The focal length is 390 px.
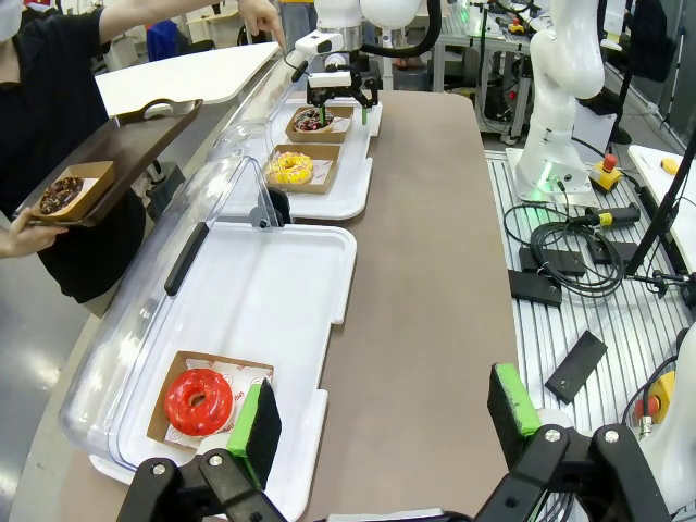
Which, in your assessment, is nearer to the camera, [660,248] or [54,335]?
[660,248]

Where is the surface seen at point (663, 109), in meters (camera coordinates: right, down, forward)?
(2.995, -1.485, 2.636)

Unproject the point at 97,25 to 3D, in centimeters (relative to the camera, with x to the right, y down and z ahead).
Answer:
(-48.9, -47.3, 55.8)

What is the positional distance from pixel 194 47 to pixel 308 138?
3598 millimetres

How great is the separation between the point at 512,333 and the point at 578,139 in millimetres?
1999

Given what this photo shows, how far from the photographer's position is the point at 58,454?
1.185 m

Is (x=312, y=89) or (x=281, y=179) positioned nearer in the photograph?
(x=312, y=89)

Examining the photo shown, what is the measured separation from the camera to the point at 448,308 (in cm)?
55.4

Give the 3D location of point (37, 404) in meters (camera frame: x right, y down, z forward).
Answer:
(-1.430, 0.636, 1.342)

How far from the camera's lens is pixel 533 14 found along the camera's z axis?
1.952m

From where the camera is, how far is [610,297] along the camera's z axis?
0.704 m

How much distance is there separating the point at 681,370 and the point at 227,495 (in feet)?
1.464

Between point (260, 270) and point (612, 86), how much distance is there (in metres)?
3.930

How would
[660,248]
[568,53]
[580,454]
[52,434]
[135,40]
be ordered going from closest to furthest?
[580,454] → [568,53] → [660,248] → [52,434] → [135,40]

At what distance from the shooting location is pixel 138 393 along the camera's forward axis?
0.476 metres

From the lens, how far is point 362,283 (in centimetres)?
59.0

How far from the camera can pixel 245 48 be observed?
153.1 cm

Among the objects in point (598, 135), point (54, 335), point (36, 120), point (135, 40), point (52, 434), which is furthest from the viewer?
point (135, 40)

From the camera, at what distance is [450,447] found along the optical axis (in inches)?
16.67

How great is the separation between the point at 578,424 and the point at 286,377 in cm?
48.4

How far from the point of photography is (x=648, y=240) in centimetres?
56.9

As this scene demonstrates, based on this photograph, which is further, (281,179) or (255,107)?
(281,179)

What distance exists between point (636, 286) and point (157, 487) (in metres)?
0.939
